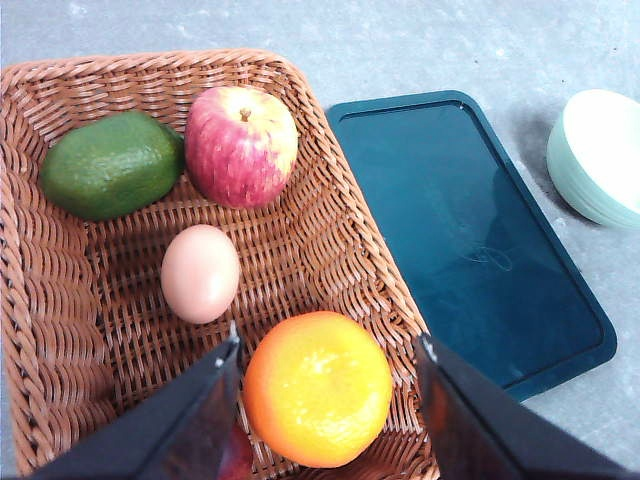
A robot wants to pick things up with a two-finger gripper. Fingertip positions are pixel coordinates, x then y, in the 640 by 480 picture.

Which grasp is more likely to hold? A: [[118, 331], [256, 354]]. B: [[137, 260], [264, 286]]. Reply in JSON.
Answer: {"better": "B", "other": "slips"}

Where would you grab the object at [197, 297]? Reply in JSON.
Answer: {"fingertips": [[143, 277], [253, 287]]}

